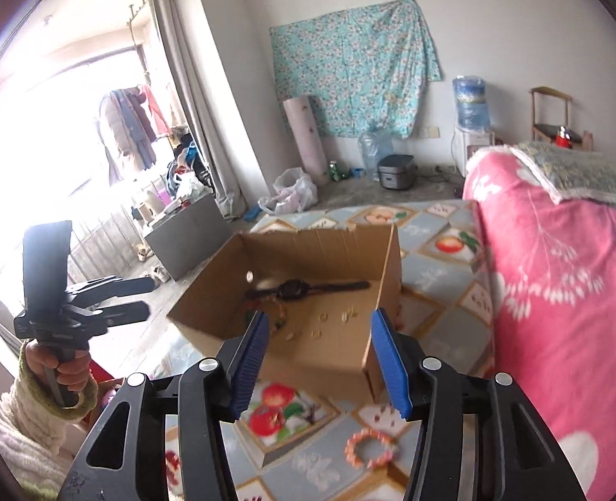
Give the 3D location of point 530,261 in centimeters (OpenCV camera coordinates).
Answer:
(34.2, 1.5, 27.4)

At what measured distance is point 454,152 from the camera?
162.2 cm

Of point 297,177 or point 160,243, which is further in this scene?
point 297,177

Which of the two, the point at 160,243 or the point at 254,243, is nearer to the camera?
the point at 254,243

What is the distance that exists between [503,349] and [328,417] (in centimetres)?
24.6

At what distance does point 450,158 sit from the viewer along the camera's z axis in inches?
66.12

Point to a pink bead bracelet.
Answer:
(370, 446)

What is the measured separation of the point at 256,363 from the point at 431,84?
202.4 cm

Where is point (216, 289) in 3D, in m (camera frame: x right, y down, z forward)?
(-0.158, 0.065, 0.407)

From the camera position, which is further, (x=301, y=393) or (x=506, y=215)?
(x=506, y=215)

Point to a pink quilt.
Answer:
(560,273)

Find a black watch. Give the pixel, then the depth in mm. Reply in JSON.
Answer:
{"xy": [292, 289], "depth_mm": 426}

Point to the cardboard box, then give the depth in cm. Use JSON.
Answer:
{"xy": [217, 314], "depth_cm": 40.3}

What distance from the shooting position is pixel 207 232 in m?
1.621

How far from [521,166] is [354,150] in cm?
164.0

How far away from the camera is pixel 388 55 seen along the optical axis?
1.350 meters

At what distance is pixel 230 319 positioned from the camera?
0.429m

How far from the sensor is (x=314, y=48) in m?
1.500

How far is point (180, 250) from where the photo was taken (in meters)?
1.527

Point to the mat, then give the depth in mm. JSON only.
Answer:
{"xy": [458, 326], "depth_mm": 274}

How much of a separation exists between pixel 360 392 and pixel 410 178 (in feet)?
5.399

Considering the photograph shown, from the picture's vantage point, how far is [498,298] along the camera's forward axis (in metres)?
0.303
